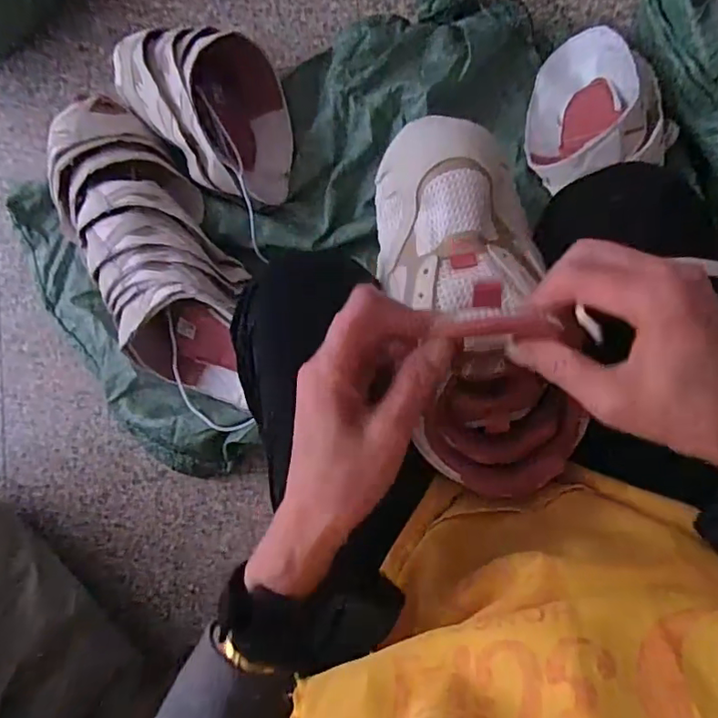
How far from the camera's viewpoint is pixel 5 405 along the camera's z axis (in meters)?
0.80

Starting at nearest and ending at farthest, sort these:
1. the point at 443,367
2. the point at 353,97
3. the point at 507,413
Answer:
the point at 443,367 → the point at 507,413 → the point at 353,97

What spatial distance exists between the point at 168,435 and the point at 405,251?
482 millimetres

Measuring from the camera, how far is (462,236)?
340mm

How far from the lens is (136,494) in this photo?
2.554 ft

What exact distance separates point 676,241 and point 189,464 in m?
0.73

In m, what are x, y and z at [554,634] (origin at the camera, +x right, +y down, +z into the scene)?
(0.080, 0.112, 0.219)

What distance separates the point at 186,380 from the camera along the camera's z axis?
0.73m

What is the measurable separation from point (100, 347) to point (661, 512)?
684mm

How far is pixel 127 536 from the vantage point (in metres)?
0.78

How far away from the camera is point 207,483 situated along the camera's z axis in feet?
2.49

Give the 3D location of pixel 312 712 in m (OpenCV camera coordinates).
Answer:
(-0.020, 0.154, 0.235)

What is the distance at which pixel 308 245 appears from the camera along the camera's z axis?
0.76 meters

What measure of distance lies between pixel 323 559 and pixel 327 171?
595 mm

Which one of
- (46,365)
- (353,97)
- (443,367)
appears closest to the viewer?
(443,367)

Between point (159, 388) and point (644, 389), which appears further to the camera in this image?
point (159, 388)

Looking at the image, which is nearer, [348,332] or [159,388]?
[348,332]

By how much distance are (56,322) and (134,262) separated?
8.75 inches

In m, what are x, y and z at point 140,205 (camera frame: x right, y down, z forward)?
(-0.266, -0.187, 0.674)

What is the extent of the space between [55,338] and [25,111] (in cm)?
33.4

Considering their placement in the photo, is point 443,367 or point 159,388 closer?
point 443,367

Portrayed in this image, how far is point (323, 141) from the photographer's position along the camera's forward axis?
0.75 m

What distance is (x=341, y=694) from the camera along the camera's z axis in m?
0.24
